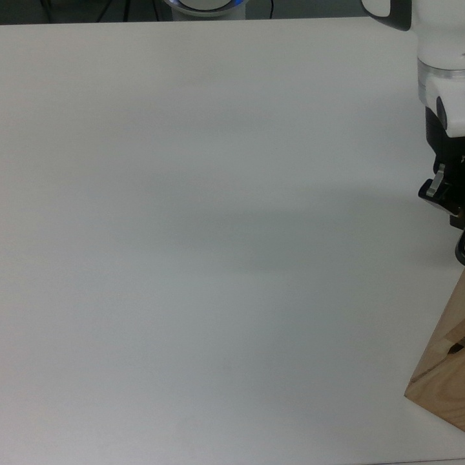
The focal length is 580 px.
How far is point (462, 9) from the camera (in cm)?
48.6
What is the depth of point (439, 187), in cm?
61.8
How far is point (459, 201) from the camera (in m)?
0.66
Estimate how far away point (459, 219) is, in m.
0.68
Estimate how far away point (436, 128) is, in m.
0.59
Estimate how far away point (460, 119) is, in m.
0.51
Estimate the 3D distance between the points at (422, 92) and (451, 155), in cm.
7.3
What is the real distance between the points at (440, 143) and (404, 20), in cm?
13.0
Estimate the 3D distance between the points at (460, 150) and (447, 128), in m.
0.07
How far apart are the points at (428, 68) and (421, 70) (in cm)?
1.3
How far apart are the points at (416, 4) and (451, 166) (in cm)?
17.3
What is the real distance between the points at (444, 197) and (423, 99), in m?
0.11
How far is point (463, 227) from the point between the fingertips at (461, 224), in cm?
1.1
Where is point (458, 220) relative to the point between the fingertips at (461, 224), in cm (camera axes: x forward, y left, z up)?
-2.1, 1.1, 0.4
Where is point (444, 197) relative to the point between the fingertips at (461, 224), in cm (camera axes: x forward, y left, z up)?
-8.1, 4.7, 2.7
